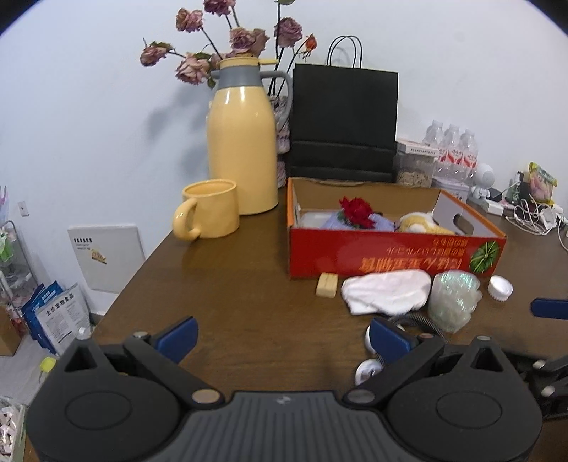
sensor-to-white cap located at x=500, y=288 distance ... 28 cm
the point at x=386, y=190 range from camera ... 49 cm
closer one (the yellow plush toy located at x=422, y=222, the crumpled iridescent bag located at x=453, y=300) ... the crumpled iridescent bag
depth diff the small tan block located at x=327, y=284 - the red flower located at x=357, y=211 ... -6 cm
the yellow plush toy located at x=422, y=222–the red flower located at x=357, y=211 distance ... 10 cm
